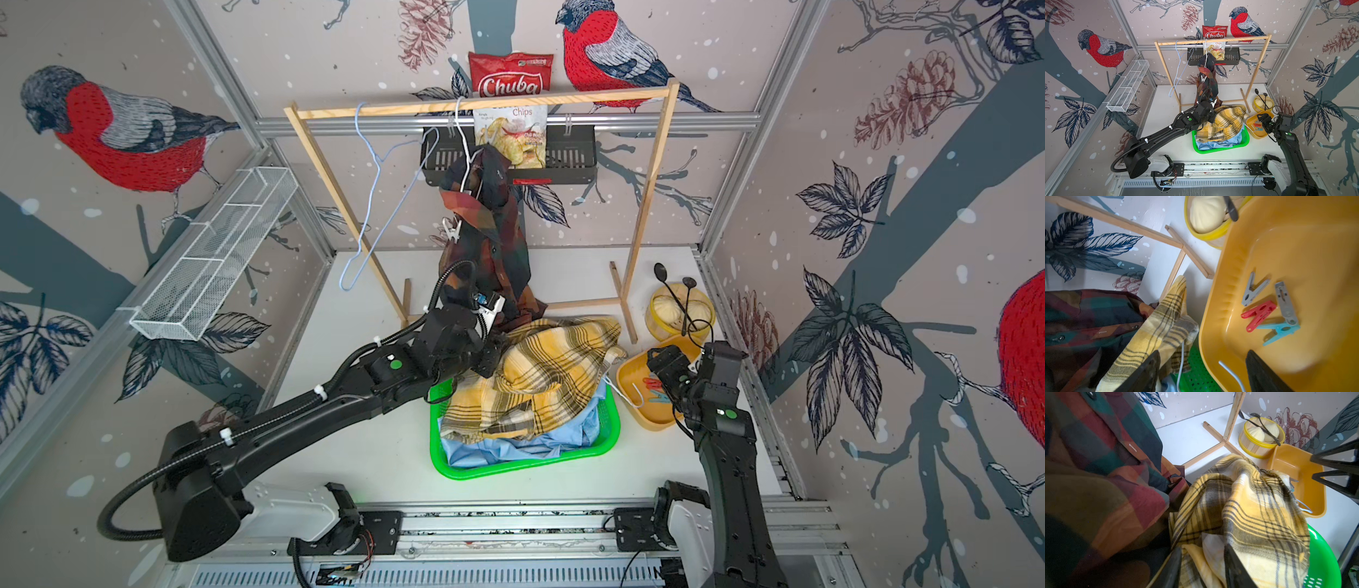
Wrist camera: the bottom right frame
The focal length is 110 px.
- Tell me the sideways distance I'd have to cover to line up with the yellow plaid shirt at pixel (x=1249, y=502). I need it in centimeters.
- Close to 7.7 centimeters right.
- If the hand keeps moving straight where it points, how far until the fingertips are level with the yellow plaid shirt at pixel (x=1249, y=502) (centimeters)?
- About 8.5 centimeters.
